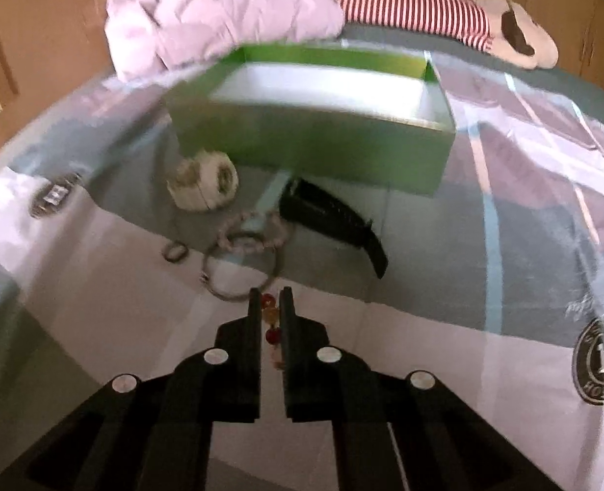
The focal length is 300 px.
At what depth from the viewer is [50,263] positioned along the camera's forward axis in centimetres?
20.6

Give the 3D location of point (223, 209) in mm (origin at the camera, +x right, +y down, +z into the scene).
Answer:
(-68, -31, 255)

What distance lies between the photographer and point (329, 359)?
0.073m

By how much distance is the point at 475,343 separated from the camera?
177 mm

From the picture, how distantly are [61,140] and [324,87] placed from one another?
43.2 cm

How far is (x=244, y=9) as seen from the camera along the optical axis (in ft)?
1.546

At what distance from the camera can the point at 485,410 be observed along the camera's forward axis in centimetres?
14.8

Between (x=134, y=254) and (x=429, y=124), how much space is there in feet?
0.858

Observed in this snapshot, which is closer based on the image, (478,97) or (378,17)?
(478,97)

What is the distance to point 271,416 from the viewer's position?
15.5 cm

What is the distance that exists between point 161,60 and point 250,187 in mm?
425

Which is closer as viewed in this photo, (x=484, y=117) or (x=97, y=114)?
(x=484, y=117)

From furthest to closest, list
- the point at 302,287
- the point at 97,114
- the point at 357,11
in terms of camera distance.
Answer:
the point at 357,11
the point at 97,114
the point at 302,287

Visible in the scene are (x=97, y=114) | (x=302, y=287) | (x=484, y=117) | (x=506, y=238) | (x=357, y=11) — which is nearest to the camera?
(x=302, y=287)

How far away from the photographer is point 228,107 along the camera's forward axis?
0.243 m

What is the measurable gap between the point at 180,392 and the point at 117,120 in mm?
463

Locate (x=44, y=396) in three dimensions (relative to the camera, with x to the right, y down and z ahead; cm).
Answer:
(-18.2, 11.8, 13.9)

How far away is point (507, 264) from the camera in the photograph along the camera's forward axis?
0.705ft

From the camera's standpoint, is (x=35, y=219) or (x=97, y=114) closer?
(x=35, y=219)

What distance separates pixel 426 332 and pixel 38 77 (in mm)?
710

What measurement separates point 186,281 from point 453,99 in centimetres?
45.9

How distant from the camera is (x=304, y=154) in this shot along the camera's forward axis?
0.266m

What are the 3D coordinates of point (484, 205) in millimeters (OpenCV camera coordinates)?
(180, -35, 256)
